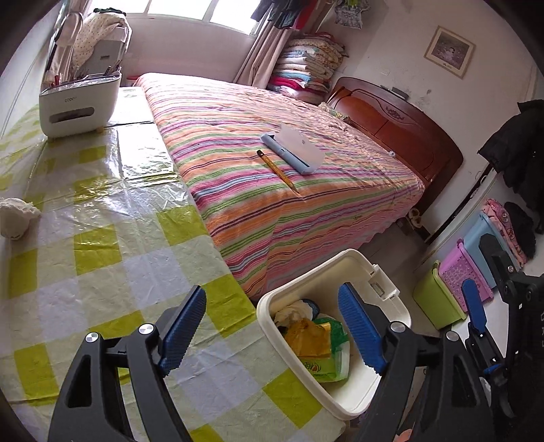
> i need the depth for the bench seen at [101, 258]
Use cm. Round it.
16 cm.
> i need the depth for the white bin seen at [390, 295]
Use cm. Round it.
29 cm.
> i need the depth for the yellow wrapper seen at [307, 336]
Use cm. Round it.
24 cm.
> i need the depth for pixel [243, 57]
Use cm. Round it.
201 cm.
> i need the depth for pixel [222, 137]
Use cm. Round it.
43 cm.
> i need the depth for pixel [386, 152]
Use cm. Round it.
163 cm.
